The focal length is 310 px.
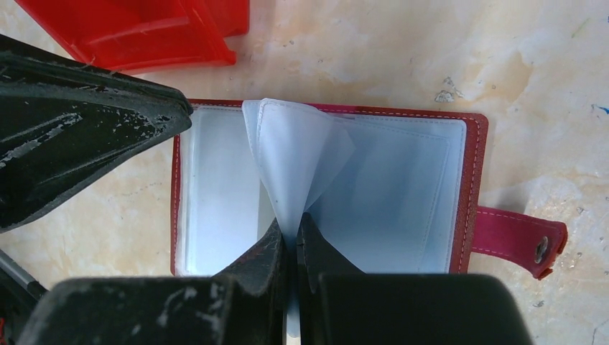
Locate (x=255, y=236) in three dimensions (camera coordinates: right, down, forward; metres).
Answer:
(-0.025, 0.032, 0.159)

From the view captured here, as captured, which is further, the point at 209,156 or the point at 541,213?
the point at 209,156

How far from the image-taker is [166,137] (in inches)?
4.89

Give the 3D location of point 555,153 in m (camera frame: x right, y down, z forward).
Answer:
(0.105, -0.009, 0.129)

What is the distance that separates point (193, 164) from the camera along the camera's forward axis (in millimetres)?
163

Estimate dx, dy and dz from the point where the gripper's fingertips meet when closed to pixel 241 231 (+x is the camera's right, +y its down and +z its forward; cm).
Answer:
(-2.9, 0.9, 1.3)

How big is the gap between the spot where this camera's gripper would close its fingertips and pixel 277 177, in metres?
0.040

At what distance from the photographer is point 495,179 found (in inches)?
5.48

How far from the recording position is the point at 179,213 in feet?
0.556

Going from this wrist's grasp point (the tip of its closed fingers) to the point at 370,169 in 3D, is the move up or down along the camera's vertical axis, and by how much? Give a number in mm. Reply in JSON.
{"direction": "up", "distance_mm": 23}

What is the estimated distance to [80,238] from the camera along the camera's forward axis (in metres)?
0.285

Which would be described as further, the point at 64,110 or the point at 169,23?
the point at 169,23

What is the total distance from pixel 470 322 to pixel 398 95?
0.456ft

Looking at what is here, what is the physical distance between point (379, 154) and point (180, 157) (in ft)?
0.337

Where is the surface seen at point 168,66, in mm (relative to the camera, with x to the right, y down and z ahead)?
(-80, -64, 182)

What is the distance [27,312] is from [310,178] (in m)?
0.379

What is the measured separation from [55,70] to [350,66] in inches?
4.97

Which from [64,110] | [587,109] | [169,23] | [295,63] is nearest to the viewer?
[64,110]

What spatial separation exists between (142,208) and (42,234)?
0.162 m

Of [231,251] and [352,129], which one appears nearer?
[352,129]

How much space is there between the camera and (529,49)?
0.429ft

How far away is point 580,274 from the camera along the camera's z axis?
0.419 ft

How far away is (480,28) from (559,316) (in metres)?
0.130

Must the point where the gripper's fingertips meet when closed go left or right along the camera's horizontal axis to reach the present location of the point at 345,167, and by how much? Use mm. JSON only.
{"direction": "right", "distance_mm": 23}

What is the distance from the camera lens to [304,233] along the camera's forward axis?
0.367 ft

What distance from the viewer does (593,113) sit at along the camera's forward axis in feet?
0.403

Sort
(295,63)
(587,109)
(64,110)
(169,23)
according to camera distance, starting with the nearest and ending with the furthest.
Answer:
(64,110) → (587,109) → (169,23) → (295,63)
